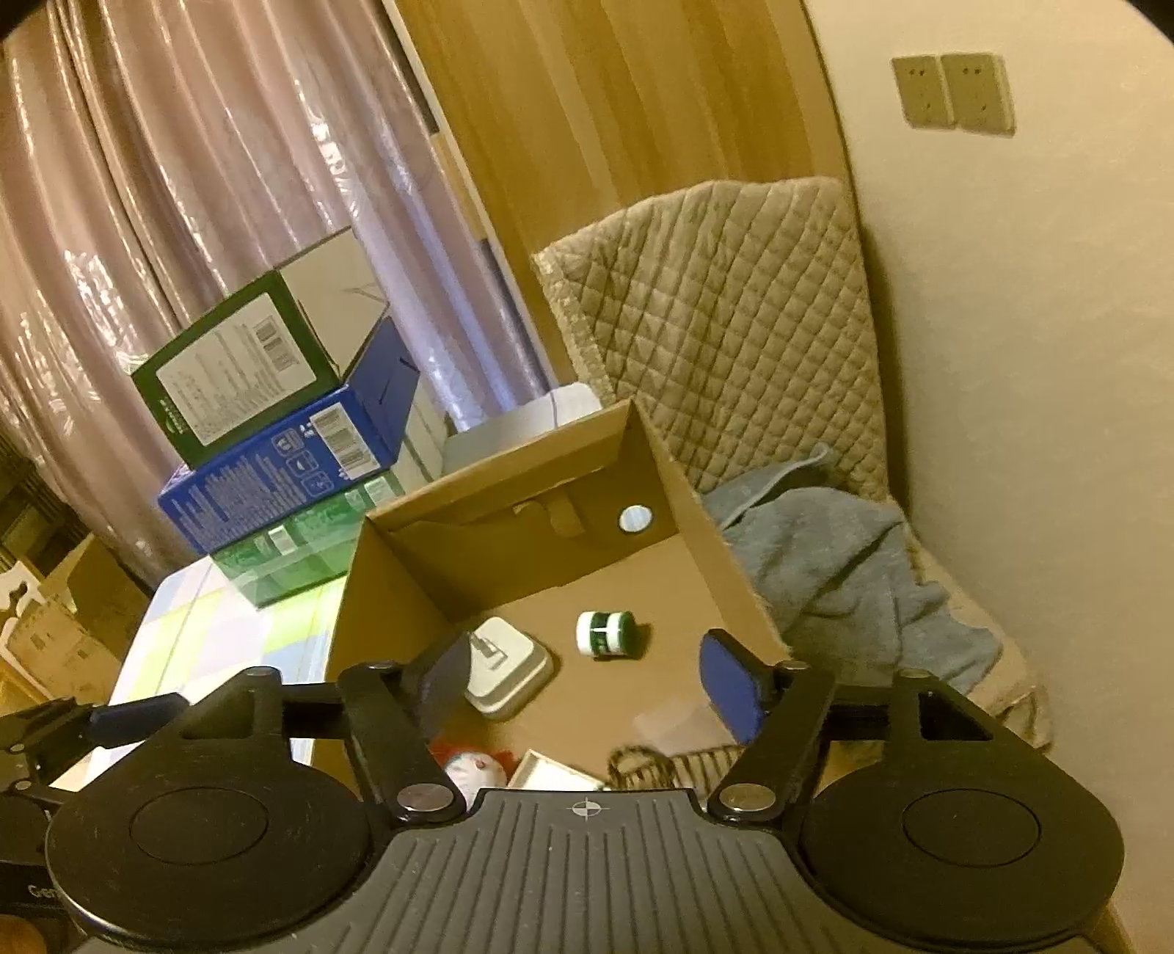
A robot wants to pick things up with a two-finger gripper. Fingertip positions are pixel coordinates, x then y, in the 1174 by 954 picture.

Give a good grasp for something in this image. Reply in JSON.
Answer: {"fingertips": [[605, 608], [620, 683]]}

